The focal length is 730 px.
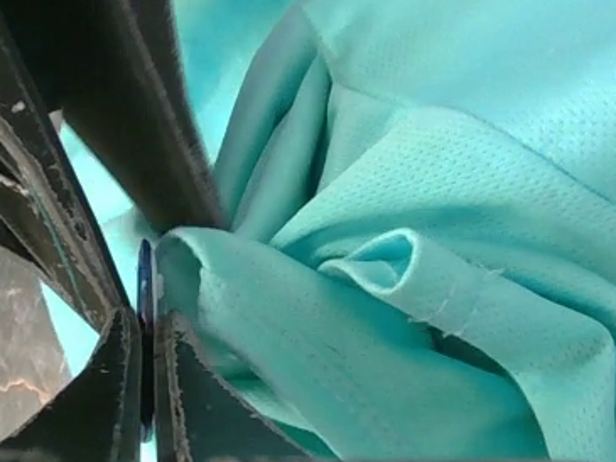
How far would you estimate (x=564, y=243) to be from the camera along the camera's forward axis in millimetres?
149

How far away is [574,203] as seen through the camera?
0.475ft

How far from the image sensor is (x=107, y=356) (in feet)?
0.360

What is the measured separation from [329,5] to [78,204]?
8.4cm

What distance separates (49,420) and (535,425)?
0.111m

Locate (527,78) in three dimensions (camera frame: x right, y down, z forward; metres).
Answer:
(0.042, -0.030, 0.157)

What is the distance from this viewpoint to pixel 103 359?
107 mm

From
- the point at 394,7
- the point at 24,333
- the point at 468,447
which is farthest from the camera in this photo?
the point at 24,333

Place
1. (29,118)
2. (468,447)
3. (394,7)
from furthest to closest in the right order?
(394,7), (468,447), (29,118)

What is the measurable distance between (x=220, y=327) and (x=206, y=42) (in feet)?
0.518

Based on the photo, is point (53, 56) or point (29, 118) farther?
point (53, 56)

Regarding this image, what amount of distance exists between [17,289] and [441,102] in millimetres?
279

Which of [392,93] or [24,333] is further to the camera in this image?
[24,333]

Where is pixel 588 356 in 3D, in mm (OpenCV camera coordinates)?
(50, 23, 147)

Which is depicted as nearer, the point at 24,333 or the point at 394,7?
the point at 394,7

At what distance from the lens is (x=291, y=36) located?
19.5 cm

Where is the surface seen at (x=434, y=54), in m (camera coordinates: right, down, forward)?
(0.027, -0.039, 0.173)

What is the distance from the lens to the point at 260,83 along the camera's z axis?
0.654 ft

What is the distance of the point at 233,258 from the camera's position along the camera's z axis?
14.6cm

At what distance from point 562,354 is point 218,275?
66mm

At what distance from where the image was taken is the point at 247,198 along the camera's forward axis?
194 mm

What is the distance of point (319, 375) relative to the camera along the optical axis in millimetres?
148

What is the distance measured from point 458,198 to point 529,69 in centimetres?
3.1
